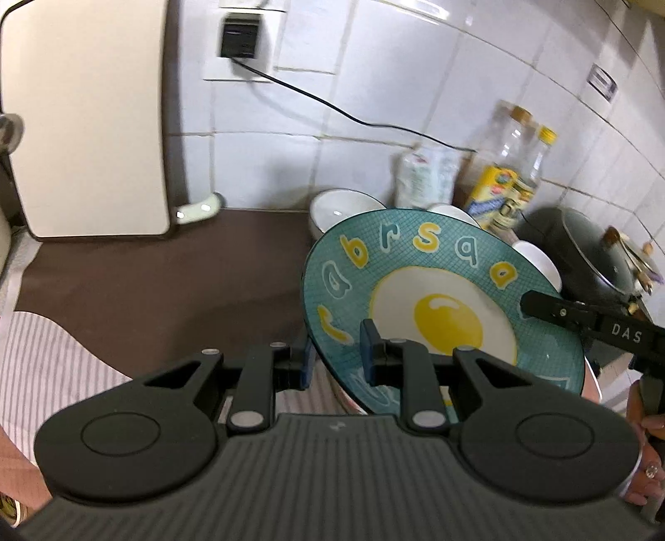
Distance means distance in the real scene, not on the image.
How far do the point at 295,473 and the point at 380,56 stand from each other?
42.6 centimetres

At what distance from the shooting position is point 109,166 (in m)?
0.307

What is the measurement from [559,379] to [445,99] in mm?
404

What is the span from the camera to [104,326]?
28.3 cm

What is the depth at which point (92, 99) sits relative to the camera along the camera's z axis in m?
0.247

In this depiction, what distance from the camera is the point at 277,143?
1.346ft

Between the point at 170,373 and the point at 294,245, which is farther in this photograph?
the point at 294,245

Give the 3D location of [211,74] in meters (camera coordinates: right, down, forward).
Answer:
(-0.151, -0.224, 0.309)

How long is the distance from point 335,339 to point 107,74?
378 millimetres

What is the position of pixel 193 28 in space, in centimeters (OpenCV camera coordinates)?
(-16.5, -26.8, 25.9)

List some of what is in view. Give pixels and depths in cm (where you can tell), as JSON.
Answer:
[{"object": "teal plate", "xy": [449, 291], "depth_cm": 21.5}, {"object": "cream appliance", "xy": [83, 117]}, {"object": "black cable", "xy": [300, 90]}, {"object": "dark lidded pot", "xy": [590, 250], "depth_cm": 46.2}]

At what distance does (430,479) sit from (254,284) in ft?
1.164

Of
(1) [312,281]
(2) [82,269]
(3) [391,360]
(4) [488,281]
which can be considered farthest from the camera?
(2) [82,269]

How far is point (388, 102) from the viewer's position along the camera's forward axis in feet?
1.289

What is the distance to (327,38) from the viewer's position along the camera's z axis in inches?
12.23

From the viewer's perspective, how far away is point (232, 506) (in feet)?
0.116

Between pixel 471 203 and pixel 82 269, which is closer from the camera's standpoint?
pixel 82 269

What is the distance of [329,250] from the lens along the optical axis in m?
0.189
